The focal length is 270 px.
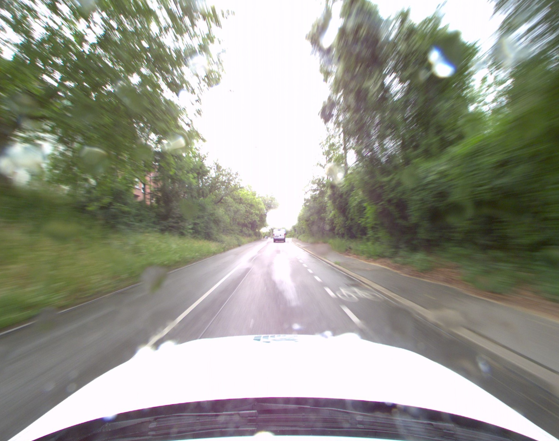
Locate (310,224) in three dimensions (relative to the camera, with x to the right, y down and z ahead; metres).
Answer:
(3.84, 0.50, 34.31)

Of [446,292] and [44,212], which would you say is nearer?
[446,292]

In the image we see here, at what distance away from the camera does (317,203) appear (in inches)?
1137

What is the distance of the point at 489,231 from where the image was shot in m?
7.39

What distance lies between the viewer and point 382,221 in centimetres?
1253

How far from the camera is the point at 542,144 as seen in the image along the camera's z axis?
445 centimetres

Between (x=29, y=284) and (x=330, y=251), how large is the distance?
16089mm

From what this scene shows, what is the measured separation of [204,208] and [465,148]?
78.1ft

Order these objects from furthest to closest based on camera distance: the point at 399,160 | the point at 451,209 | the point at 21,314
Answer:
the point at 399,160
the point at 451,209
the point at 21,314

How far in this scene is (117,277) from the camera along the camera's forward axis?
935 centimetres

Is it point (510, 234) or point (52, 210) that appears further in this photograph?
point (52, 210)

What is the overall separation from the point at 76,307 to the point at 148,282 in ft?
10.8

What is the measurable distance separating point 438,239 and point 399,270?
184 centimetres

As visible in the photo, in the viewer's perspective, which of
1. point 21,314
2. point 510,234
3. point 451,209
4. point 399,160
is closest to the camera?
point 21,314

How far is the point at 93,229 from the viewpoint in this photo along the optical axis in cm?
1341

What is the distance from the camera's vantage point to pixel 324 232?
2790cm

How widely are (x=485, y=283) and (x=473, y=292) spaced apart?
40cm

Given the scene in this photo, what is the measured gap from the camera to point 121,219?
15921 mm

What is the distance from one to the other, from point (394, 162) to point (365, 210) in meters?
3.61

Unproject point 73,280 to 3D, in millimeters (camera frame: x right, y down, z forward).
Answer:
(-5750, 1647, 7363)

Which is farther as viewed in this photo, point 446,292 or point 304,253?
point 304,253

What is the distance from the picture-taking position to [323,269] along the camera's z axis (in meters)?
11.2

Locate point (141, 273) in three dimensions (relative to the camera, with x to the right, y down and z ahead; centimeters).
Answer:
(-556, 213, 1072)
